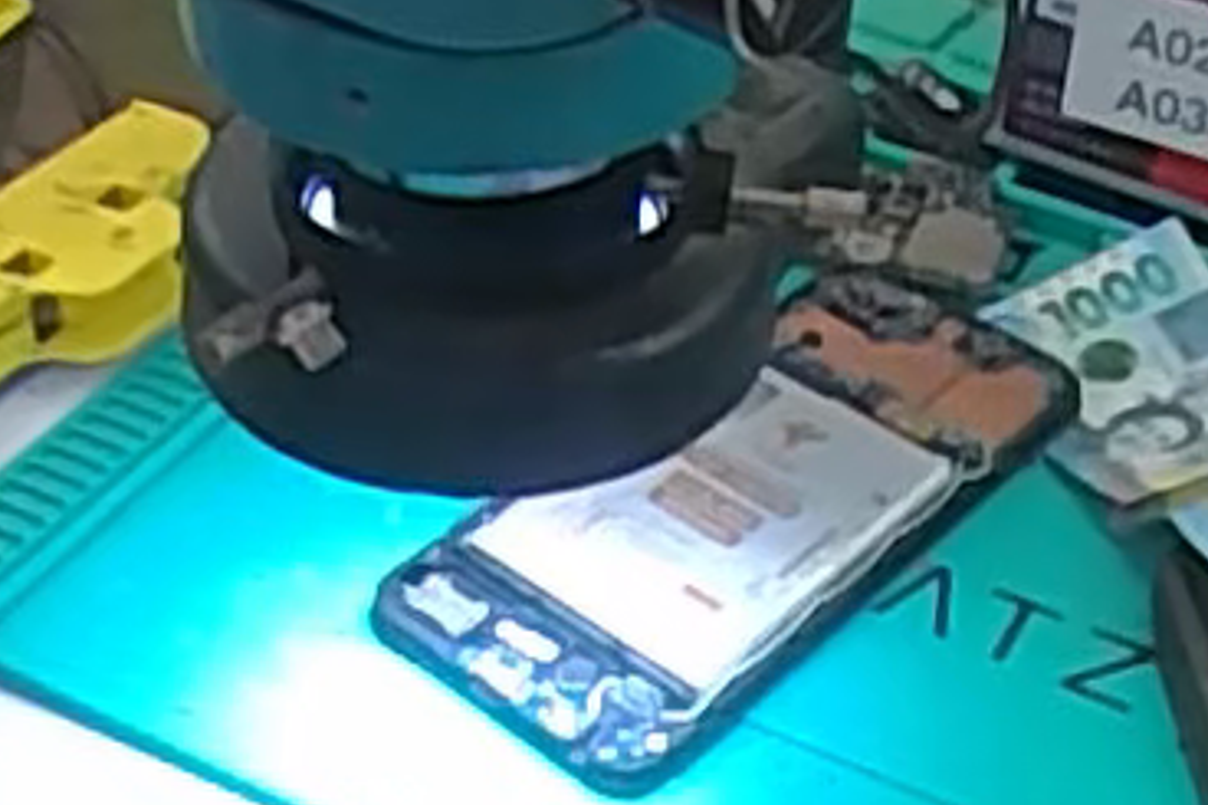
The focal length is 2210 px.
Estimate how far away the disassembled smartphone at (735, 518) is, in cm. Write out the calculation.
Edges: (485, 714), (955, 298)
Actual size across the view ≈ 13.5 cm
Apparent size = √((955 - 485)² + (714 - 298)²) = 628 px
Depth = focal length × actual size / apparent size = 2210 × 13.5 / 628 = 47.5 cm
